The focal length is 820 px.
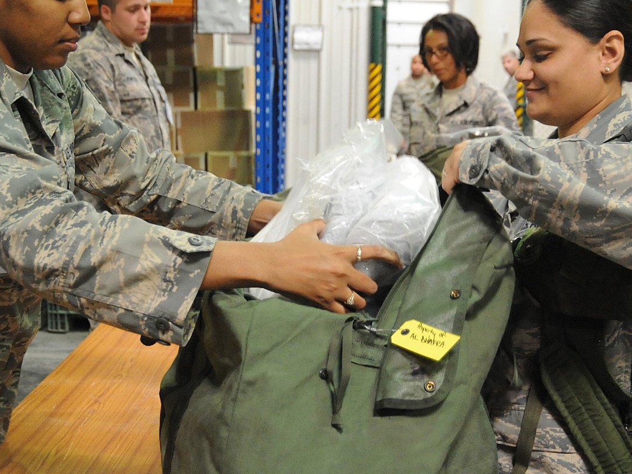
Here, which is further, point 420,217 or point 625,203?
point 420,217

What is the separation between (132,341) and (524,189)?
5.04 feet

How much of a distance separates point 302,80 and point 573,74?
615cm

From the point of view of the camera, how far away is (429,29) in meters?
5.01

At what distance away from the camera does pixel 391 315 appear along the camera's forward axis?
108 centimetres

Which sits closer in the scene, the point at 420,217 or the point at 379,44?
the point at 420,217

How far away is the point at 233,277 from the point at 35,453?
2.37 feet

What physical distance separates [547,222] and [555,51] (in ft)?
1.23

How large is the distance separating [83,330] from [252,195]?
338 cm

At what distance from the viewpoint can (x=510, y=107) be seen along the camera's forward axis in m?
5.10

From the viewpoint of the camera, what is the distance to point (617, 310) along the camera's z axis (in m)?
1.14

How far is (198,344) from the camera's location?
1198 mm

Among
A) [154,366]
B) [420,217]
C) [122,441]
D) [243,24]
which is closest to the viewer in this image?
[420,217]

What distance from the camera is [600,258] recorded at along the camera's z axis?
115 centimetres

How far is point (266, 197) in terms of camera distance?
5.50ft

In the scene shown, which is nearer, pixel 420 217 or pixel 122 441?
pixel 420 217

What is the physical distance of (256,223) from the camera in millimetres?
1635

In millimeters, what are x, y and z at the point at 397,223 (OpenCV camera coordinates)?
(124, -21, 1255)

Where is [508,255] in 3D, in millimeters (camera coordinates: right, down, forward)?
(266, 26, 1138)

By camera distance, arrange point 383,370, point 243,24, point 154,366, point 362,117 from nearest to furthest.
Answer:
point 383,370 → point 154,366 → point 243,24 → point 362,117

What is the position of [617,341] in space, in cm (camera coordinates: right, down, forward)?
(45, 16, 124)

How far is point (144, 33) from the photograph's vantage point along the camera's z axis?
13.2ft

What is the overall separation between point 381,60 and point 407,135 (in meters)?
1.83
